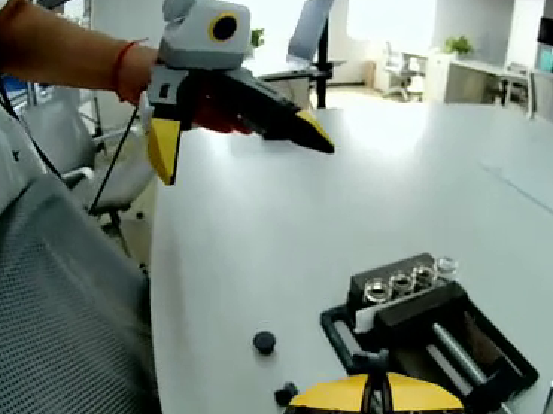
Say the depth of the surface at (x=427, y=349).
Looking through the camera, the surface at (x=427, y=349) is about 7.9 inches away.
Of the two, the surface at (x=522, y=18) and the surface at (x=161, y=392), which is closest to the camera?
Comparing the surface at (x=522, y=18) and the surface at (x=161, y=392), the smaller distance from the camera belongs to the surface at (x=161, y=392).
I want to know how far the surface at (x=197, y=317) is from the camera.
As far as I can tell, the surface at (x=197, y=317) is 11.1 inches from the camera.
